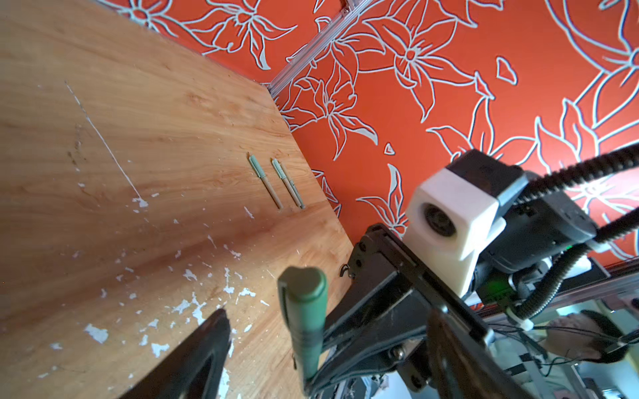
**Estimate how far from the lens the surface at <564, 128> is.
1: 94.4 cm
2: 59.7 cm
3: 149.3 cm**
2

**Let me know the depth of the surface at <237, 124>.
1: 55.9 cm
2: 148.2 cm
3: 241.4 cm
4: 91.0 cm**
1

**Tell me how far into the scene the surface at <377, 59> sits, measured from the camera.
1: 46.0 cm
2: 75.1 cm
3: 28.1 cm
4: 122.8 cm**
2

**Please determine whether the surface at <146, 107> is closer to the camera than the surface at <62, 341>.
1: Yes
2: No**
2

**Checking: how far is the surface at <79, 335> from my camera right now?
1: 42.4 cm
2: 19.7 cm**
2

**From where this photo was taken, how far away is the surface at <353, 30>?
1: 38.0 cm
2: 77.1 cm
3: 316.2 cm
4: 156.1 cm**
2

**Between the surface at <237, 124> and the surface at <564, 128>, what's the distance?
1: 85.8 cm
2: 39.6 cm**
1

